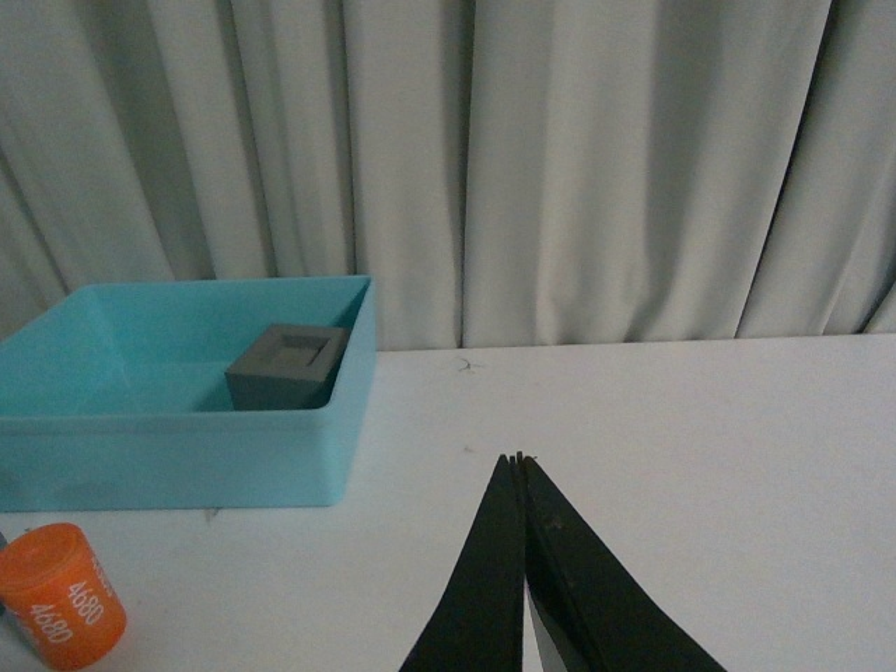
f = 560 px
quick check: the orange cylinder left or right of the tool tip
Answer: For the orange cylinder, it's left.
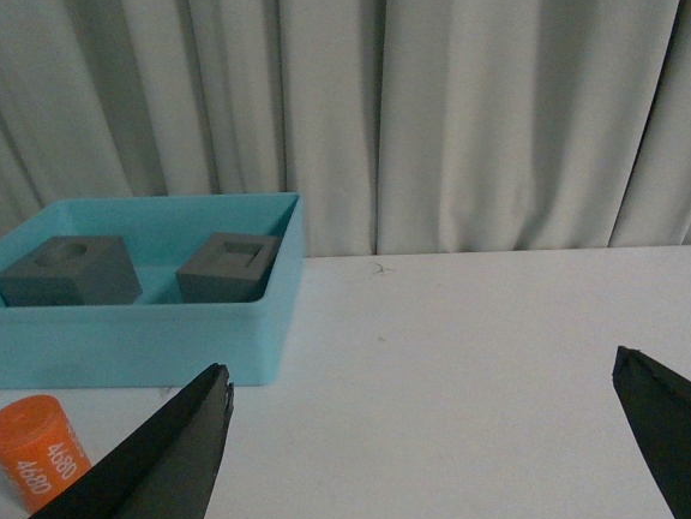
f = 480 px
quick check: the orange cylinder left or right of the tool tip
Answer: For the orange cylinder, it's left.
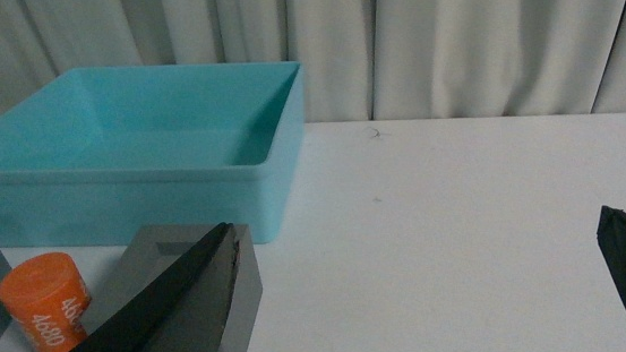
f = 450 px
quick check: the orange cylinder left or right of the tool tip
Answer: For the orange cylinder, it's left.
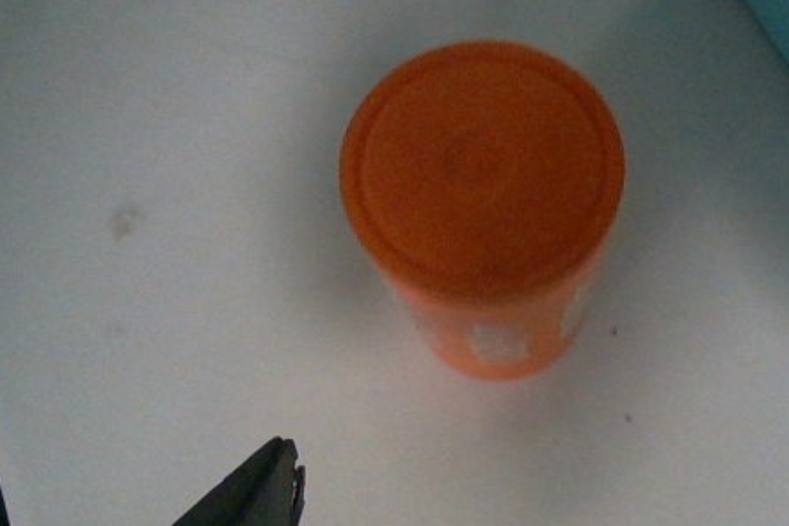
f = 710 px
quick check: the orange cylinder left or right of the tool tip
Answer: For the orange cylinder, it's left.
